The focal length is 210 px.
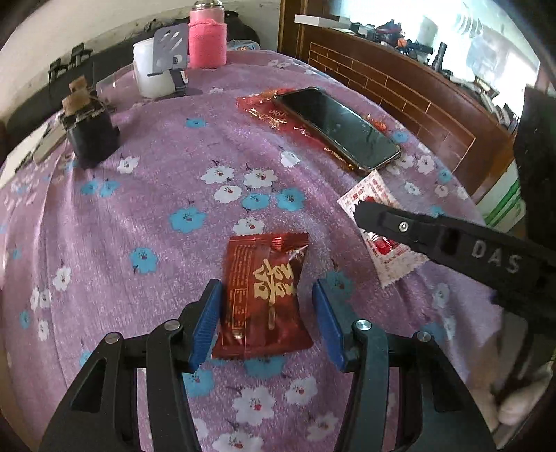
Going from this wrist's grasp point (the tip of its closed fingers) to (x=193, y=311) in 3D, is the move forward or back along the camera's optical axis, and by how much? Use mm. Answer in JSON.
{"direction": "back", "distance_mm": 45}

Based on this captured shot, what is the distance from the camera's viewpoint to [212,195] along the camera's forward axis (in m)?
0.166

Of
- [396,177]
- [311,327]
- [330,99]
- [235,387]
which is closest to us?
[235,387]

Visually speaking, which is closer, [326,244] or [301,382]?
[301,382]

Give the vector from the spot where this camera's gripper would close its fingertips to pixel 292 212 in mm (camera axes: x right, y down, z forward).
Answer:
(19, -46, 29)

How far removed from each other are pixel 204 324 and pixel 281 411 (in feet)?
0.239

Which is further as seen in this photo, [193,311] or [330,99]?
[330,99]

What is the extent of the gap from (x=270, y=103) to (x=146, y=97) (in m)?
0.225

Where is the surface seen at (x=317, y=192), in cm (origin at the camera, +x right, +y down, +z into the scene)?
(4.1, -2.9, 17.1)

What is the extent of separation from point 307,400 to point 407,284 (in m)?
0.106

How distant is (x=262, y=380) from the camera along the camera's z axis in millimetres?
99

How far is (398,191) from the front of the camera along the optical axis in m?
0.183

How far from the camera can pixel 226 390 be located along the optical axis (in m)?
0.095

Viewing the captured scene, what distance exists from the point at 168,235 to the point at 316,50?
1247 mm

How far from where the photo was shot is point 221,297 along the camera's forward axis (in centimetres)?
11.1

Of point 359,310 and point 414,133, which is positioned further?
point 414,133

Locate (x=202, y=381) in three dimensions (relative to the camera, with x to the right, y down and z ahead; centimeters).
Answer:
(-3.8, 8.8, 9.6)

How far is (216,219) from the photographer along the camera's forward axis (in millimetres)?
154

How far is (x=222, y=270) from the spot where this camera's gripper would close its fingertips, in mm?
30

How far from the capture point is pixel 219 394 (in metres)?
0.093

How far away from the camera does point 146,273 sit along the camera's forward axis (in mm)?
129

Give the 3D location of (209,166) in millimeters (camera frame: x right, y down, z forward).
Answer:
(-52, -55, 182)

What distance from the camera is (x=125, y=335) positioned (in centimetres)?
10.4

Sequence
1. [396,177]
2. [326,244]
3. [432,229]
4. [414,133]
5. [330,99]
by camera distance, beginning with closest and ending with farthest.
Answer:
1. [432,229]
2. [326,244]
3. [396,177]
4. [330,99]
5. [414,133]

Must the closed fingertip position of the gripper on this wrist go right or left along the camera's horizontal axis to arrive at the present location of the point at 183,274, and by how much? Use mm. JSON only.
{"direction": "left", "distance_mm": 55}

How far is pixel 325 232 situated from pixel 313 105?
6.86 inches

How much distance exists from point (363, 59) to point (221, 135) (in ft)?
2.859
